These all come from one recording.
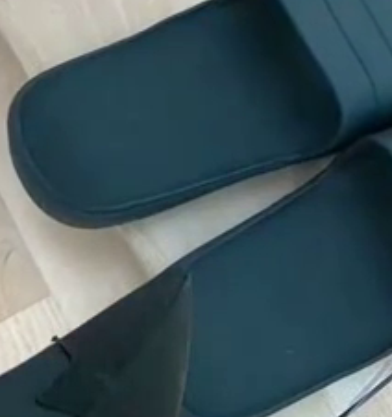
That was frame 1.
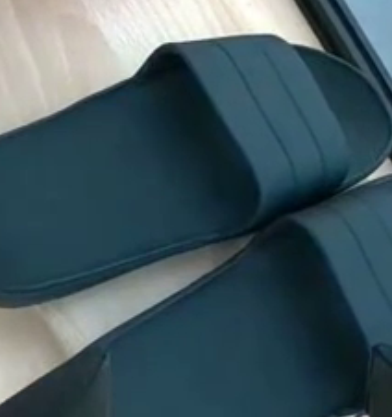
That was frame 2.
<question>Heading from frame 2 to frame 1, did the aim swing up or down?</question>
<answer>Down.</answer>
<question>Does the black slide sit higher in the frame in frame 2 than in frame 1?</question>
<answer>No.</answer>
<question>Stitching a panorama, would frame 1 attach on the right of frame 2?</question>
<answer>No.</answer>
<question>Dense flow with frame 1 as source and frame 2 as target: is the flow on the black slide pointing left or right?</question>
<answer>Left.</answer>
